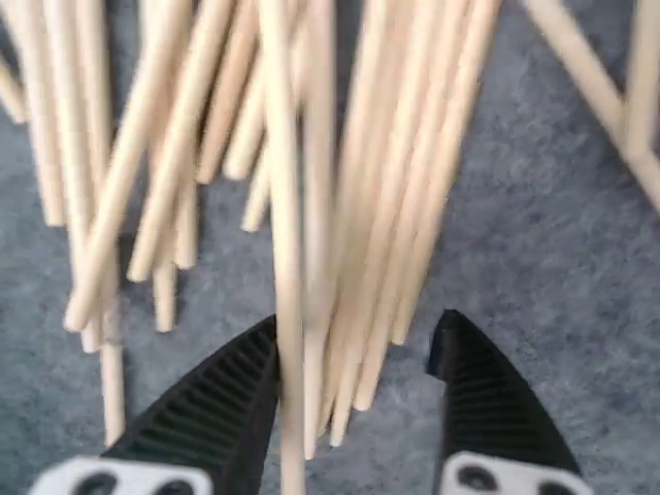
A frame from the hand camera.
Operator: Give the depth of the spot at (193, 249) relative to the camera. Give it in millimetres. Leave out the unit.
Robot: 125
Operator: the camera and the spot at (195, 333) less than 100 mm apart? True or false?
Robot: false
Operator: distance from camera to the spot at (233, 140) (millimetres)? Leave out the unit.
Robot: 112
Operator: I need to know which is nearer the camera, the spot at (275, 122) or the spot at (68, 342).
Robot: spot at (275, 122)
Operator: Is the spot at (396, 289) less than 60 mm out from the lens? True or false?
Robot: false
Operator: What's the straight distance from the spot at (195, 333) over to the spot at (233, 140) (millimetres)? Leave out the unit.
Robot: 61
